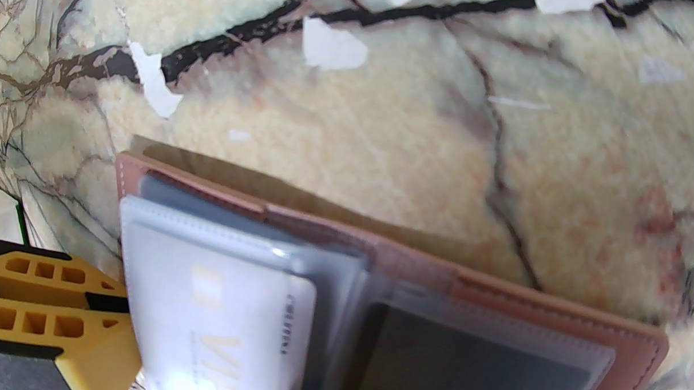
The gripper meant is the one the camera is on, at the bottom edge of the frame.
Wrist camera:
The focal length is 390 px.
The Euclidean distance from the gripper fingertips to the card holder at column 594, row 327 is 7.0 centimeters.
